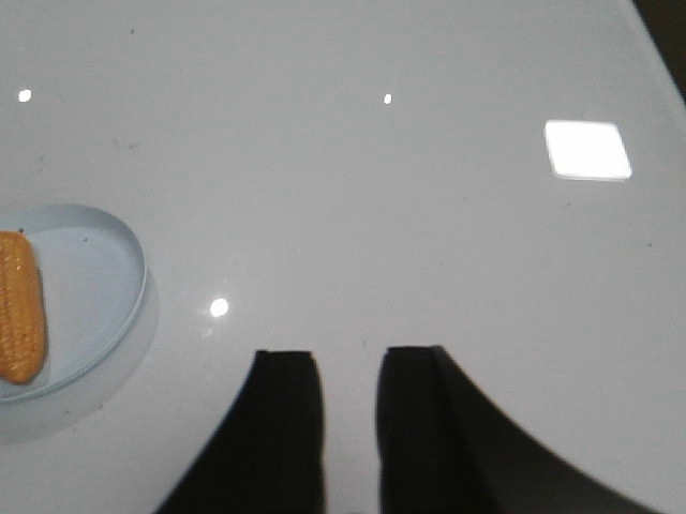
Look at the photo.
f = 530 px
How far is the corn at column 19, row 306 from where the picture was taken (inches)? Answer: approx. 15.6in
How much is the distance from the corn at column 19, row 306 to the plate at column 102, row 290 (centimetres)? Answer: approx. 6.3cm
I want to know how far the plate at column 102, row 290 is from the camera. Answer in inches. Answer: approx. 17.5in
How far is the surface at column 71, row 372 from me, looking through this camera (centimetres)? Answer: approx. 40.1cm
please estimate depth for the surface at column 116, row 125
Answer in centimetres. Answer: approx. 57.6cm
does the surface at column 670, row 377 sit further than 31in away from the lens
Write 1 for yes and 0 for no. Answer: 0
